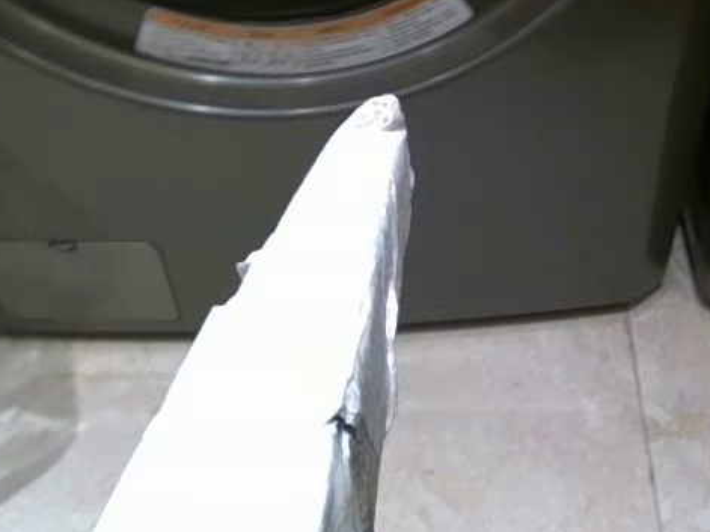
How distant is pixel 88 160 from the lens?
78.9cm

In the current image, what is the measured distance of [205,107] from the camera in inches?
29.19

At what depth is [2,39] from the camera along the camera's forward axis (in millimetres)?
707

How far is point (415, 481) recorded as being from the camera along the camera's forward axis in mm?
862

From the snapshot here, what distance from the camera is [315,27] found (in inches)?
28.47

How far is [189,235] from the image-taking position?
84.9 cm

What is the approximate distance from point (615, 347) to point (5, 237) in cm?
55.3

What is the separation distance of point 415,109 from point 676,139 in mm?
223

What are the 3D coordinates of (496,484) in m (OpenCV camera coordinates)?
(0.122, 0.187, 0.853)

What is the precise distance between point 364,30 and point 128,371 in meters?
0.414

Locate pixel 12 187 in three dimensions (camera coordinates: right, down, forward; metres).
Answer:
(-0.269, -0.064, 0.819)

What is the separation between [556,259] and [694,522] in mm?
253

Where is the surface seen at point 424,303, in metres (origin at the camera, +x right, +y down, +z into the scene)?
(0.065, 0.034, 0.924)

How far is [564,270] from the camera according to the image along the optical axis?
896 mm

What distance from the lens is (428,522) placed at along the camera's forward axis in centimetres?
83.7

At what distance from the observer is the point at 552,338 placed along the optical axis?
944mm

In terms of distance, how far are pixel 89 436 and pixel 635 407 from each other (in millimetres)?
487

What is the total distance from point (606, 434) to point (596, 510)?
75 millimetres
